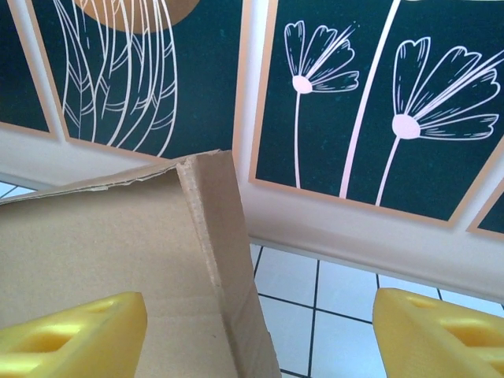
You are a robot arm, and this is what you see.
Measured sideways from the fingers, the position of the box @ (102, 244) is 9.5 cm to the left.
To be level with the box @ (102, 244), the gripper must still advance 9.0 cm.
